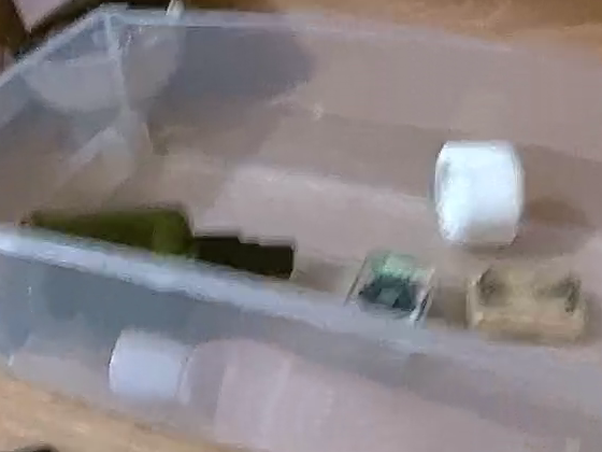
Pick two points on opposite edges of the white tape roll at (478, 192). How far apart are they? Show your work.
True size ≈ 4.1 cm
Edges: (479, 141), (479, 249)
Size in pixels = 249 - 141 = 108 px
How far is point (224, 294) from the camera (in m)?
0.142
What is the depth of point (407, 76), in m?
0.250
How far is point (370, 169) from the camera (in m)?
0.290
